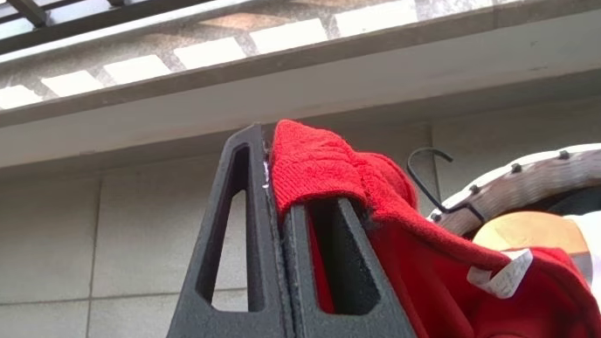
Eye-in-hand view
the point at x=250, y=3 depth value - 77 centimeters
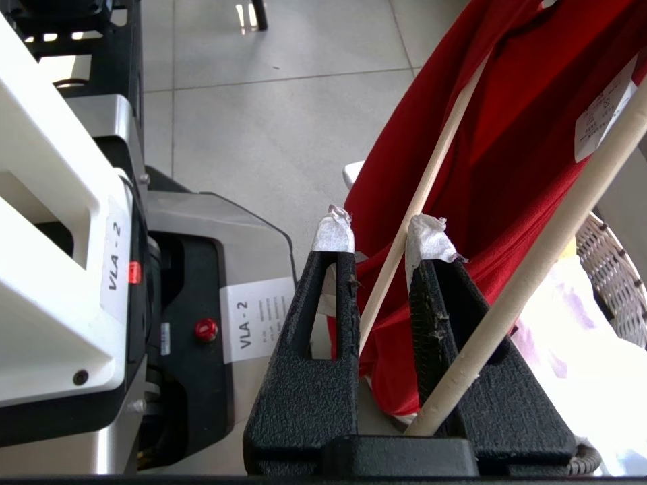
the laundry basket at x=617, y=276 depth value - 52 centimeters
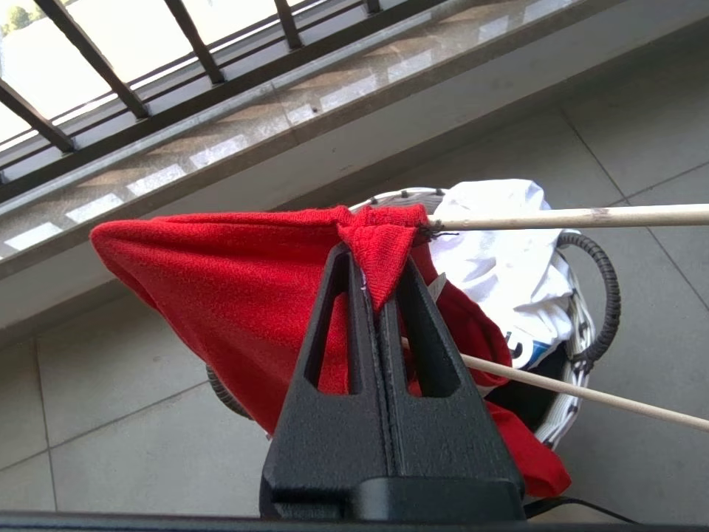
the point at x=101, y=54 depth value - 63 centimeters
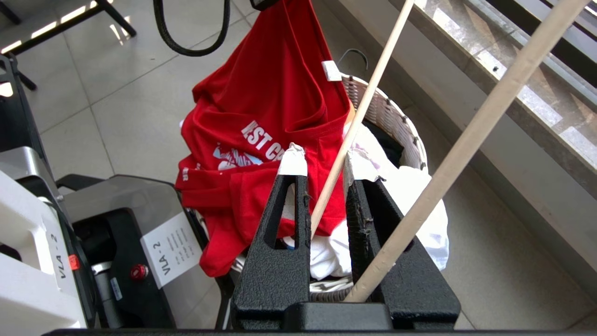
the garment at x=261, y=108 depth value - 44 centimeters
